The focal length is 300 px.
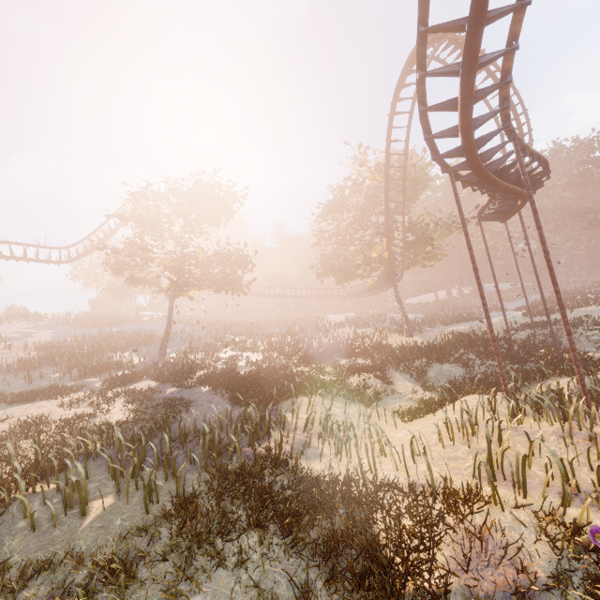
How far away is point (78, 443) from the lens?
11047mm

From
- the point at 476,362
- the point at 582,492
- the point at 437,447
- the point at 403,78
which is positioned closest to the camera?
the point at 582,492

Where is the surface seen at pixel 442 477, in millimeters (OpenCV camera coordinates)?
(3244, 4057, 6852)

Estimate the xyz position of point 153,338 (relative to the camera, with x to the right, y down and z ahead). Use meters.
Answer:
(-16.14, 4.28, 33.00)

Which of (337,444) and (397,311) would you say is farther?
(397,311)

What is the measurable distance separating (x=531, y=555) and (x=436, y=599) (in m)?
1.82

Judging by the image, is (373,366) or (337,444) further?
(373,366)

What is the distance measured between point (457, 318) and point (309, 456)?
1523 inches

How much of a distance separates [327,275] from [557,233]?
255 ft

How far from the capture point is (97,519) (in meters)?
6.98

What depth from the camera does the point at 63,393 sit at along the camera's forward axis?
17969 mm

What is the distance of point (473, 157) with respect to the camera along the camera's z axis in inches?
369

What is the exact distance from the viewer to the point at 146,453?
1023 centimetres

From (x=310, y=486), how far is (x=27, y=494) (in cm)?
785

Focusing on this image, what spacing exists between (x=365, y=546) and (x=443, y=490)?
6.50ft

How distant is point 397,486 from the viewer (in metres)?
7.20

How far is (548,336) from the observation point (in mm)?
22328

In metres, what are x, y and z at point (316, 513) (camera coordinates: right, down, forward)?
(0.39, 5.09, 7.16)

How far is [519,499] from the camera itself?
6129 mm

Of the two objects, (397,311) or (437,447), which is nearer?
(437,447)

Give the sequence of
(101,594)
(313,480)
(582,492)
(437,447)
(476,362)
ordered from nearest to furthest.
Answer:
(101,594), (582,492), (313,480), (437,447), (476,362)

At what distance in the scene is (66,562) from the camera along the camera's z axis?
228 inches

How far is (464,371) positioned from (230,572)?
17.2m
